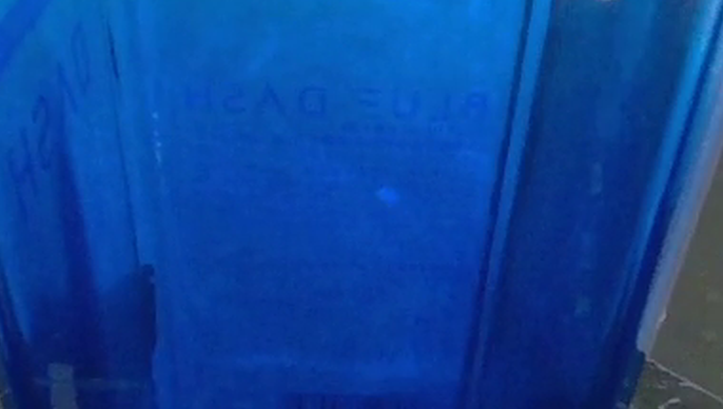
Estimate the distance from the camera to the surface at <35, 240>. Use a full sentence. The z-distance from the camera to the surface at <35, 240> is 0.072 meters.
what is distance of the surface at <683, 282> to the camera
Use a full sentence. The distance from the camera to the surface at <683, 282> comes out to 0.374 meters.
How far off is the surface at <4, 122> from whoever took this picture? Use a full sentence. The camera is separated from the surface at <4, 122> by 0.066 meters.
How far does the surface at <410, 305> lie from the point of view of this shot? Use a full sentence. The surface at <410, 305> appears at a camera distance of 0.076 meters.
